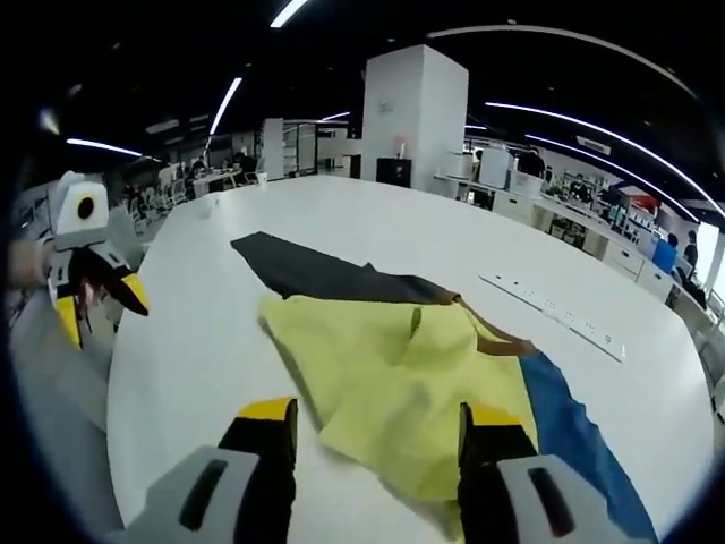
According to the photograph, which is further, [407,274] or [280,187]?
[280,187]

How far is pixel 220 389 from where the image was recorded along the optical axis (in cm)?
17.2

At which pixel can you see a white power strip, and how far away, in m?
[566, 317], 0.284 m

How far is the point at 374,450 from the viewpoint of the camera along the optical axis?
0.13 meters

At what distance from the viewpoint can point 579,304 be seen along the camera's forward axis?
31.5 cm

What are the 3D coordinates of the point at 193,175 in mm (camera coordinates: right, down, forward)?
(-4520, -2899, 4187)

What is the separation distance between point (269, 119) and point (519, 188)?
6.00 m

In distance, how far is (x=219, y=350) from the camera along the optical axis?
0.21 metres

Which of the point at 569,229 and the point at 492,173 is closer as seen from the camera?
the point at 492,173

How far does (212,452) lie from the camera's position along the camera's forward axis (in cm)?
5.1

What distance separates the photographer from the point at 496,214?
2.583ft

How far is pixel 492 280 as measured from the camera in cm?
36.6

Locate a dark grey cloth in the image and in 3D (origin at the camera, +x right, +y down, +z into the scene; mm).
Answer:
[317, 272], at (-84, -27, 350)

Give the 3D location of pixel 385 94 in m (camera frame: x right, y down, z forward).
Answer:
(0.150, -2.493, 2.283)

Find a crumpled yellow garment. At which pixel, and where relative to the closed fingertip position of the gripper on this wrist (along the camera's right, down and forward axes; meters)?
(385, 363), offset (-0.001, 0.008, 0.077)

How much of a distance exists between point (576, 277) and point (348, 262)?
50.8cm

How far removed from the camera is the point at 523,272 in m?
0.40

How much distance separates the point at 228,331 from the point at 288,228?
356 millimetres

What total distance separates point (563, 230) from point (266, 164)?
6870 mm

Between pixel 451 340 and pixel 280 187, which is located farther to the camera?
pixel 280 187

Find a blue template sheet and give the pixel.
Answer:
[577,419]
